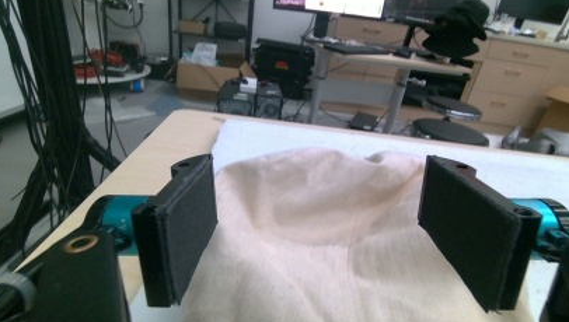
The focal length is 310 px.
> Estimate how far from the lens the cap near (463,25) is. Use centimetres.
About 149.3 cm.
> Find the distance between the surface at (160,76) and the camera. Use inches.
About 114.6 in.
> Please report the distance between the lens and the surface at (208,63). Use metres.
About 2.575 m.
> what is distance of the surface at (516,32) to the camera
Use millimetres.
About 2766 mm.
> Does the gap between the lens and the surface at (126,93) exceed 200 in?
Nope.
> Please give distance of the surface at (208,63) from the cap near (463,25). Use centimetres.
About 188.7 cm.
